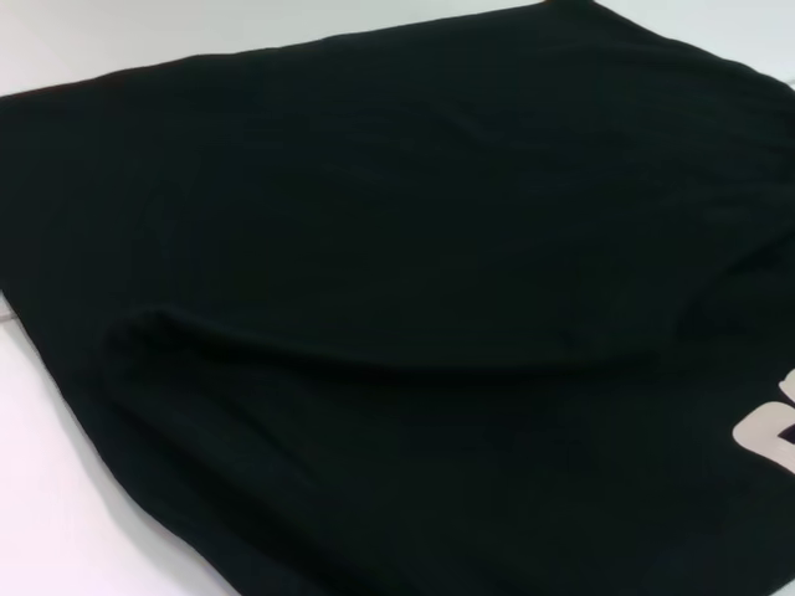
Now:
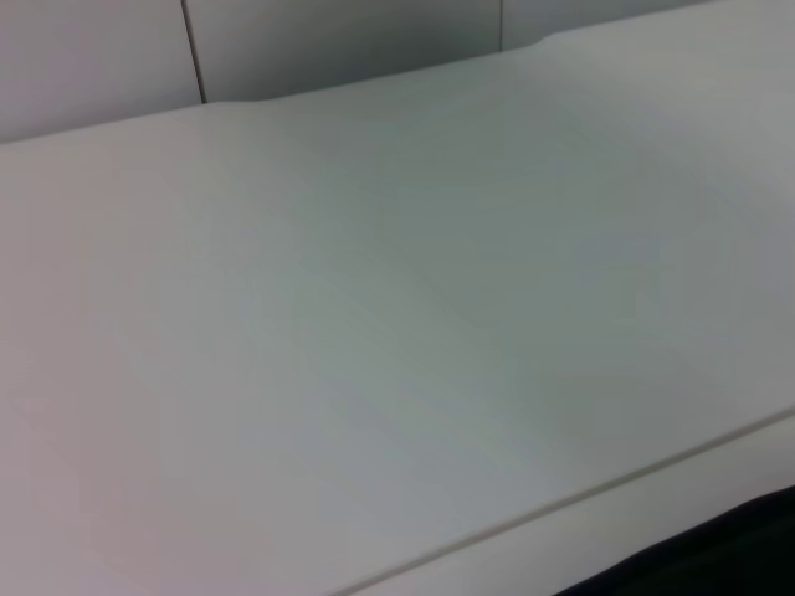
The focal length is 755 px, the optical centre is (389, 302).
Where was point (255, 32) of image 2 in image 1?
out of view
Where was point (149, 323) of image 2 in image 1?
out of view
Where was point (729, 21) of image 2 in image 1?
out of view
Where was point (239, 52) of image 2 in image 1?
out of view
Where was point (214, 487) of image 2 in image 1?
out of view
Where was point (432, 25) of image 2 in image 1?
out of view
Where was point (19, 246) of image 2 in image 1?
out of view
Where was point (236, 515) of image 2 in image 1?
out of view
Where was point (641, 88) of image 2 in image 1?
out of view
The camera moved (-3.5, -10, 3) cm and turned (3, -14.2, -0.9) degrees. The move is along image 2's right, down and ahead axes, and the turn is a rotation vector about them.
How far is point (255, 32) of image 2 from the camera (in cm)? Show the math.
Match in image 1: out of view, so can't triangulate
Depth by eye ~ 76.7 cm
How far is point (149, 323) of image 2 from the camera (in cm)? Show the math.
Match in image 1: out of view, so can't triangulate
Depth by eye ~ 44.6 cm
